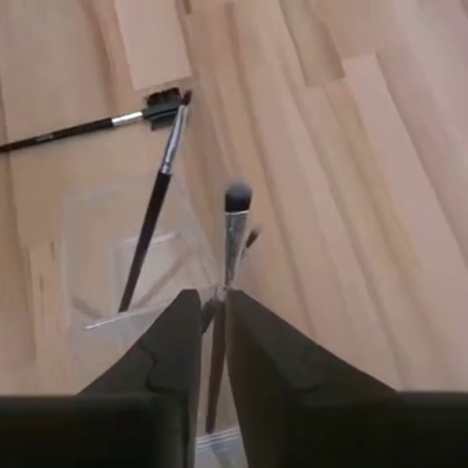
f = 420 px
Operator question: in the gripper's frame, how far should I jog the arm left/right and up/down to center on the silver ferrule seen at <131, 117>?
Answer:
3.8 cm to the left, 3.1 cm up
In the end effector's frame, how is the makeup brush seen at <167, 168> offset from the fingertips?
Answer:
1.3 cm to the left, 2.0 cm up, 8.1 cm forward
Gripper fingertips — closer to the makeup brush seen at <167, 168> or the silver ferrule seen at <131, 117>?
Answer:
makeup brush
